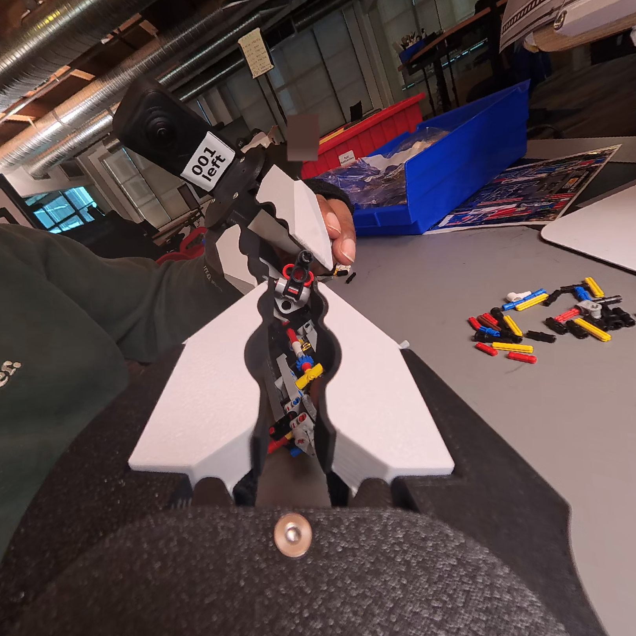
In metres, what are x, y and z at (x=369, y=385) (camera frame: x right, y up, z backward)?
(0.013, -0.017, -0.083)

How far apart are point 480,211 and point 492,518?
456mm

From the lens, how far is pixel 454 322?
0.281 metres

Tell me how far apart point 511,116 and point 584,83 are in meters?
4.106

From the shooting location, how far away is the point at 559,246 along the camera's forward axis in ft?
1.002

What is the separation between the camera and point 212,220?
9.45 inches

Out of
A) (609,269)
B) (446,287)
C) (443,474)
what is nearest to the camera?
(443,474)

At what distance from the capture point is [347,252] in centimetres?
21.5

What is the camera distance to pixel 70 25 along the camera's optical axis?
2672 mm

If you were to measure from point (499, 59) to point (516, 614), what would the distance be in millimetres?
3633

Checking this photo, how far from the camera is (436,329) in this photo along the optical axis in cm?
28.3

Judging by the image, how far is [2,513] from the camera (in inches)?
8.88

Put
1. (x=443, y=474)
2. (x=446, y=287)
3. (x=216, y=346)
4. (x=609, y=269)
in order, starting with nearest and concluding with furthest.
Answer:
(x=443, y=474) < (x=216, y=346) < (x=609, y=269) < (x=446, y=287)

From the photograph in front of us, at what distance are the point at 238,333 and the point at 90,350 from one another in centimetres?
34.6

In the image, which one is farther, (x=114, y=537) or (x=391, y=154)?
(x=391, y=154)

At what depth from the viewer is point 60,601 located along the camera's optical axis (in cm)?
4.1

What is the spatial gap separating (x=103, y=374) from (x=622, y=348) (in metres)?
0.466

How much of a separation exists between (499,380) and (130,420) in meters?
0.218

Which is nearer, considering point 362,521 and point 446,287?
point 362,521

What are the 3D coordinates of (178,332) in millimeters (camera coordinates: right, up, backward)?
(-193, -19, -424)

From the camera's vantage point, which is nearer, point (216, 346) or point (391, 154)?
point (216, 346)

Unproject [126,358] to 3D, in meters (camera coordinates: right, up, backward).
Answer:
(-0.282, -0.058, -0.445)

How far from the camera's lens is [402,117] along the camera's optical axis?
0.810 metres
